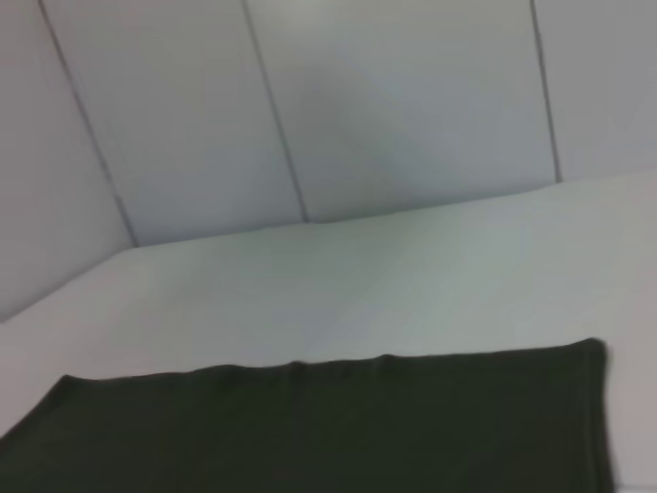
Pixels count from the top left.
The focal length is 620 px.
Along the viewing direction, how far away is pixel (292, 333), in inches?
24.9 inches

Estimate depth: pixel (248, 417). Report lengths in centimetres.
50.0 centimetres

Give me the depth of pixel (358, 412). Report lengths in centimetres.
46.6 centimetres

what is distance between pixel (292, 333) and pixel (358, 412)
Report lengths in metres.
0.180 metres

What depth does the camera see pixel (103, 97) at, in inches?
42.2 inches

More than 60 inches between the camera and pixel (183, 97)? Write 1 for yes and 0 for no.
0

